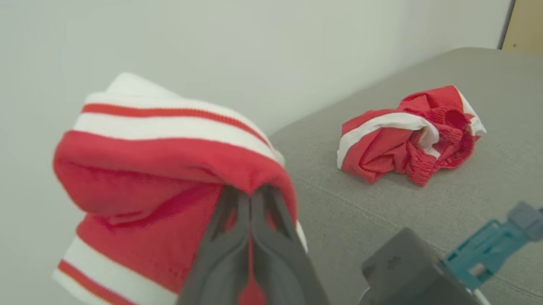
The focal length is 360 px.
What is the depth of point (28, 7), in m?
0.39
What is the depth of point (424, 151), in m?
0.51
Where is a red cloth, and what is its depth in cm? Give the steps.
Position in the image: (412, 138)
Opposite edges: (341, 169), (478, 117)
Size in the image = √((478 - 341)² + (169 - 117)²) = 147 px
Physical size ≈ 21.0 cm
Distance from the camera = focal length · physical size / size in the image = 360 · 21.0 / 147 = 51.4 cm
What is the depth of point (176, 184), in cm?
10.5
